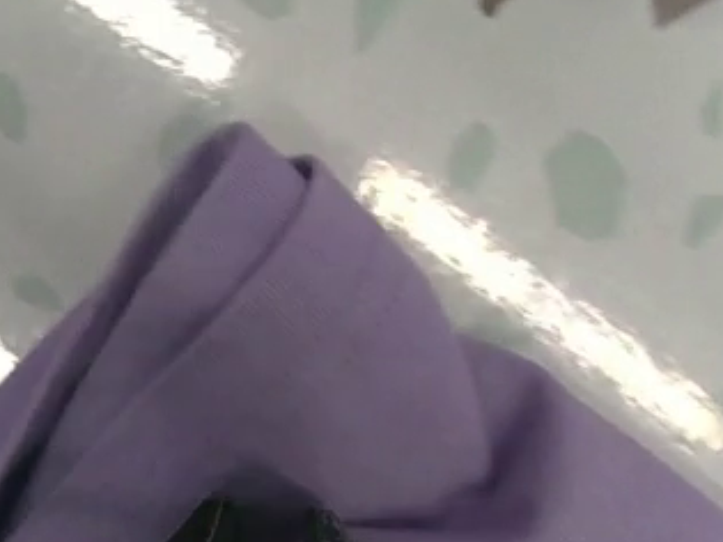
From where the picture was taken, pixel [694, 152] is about 6.1 inches away.
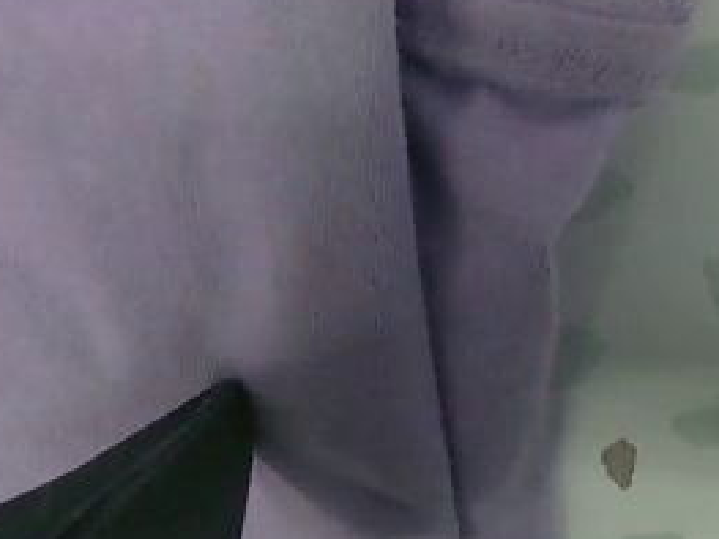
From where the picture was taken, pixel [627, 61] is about 4.7 inches away.
